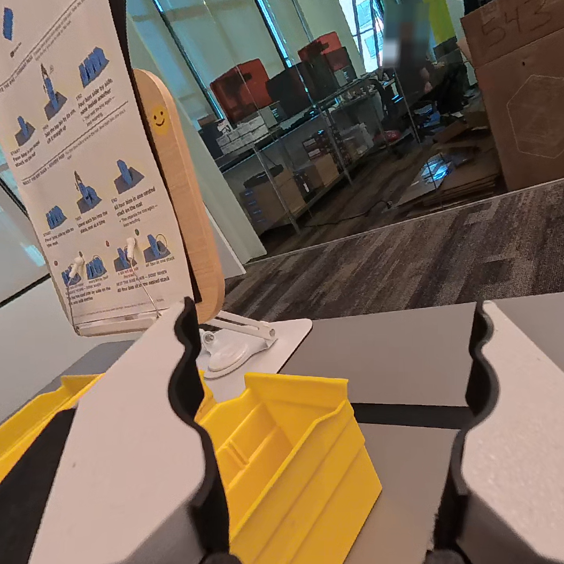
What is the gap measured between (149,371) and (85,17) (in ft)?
1.478

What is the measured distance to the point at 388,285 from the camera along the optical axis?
2.241 metres

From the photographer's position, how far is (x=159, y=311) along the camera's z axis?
0.461 meters

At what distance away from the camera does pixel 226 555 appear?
5.8 cm

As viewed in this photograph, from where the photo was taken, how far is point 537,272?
1.646 metres

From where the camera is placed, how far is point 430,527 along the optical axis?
25.4 cm

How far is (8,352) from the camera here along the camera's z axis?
2.927 m

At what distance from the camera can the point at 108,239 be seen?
0.517 meters

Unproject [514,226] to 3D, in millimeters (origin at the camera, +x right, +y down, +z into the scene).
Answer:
(1202, -275, 2107)

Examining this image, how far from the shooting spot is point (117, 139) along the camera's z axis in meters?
0.450

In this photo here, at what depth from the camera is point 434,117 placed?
15.967ft

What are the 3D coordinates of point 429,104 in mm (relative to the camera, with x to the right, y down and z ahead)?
(1663, -1922, 4819)

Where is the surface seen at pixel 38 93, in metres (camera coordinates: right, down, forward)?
(-0.256, -0.197, 0.533)
